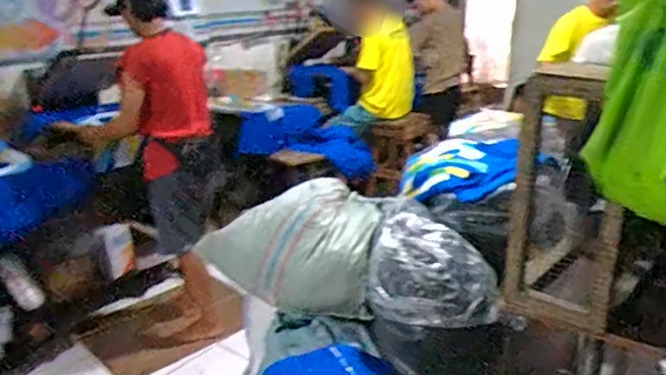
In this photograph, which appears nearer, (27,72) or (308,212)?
(308,212)

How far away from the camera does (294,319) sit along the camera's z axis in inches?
68.40

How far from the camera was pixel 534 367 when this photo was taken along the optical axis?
160.7 centimetres

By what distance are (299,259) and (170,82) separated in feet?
2.958

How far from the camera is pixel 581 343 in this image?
1.581 m

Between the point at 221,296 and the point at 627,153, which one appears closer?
the point at 627,153

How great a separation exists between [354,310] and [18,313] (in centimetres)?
159.1

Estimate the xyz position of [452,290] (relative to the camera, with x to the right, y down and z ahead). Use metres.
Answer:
(0.323, 0.279, 1.530)

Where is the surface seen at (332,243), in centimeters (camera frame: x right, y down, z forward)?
(-0.2, 17.1, 173.3)

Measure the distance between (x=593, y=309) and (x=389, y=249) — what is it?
1.911 feet

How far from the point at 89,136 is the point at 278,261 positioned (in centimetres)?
113.3

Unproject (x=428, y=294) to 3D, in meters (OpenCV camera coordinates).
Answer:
(0.256, 0.289, 1.523)

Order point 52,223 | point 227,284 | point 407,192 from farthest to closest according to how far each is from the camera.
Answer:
point 227,284 → point 52,223 → point 407,192

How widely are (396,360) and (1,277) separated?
5.587 feet

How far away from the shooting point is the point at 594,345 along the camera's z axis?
5.168 feet

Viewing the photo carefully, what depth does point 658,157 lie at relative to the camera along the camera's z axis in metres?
0.904

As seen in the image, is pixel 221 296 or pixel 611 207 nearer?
pixel 611 207

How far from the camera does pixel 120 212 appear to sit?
2766 millimetres

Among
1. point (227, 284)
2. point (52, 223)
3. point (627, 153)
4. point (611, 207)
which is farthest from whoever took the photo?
point (227, 284)

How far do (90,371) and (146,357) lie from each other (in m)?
0.241

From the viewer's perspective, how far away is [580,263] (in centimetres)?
155.3

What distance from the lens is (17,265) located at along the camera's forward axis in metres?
2.399

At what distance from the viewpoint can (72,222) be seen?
8.446ft
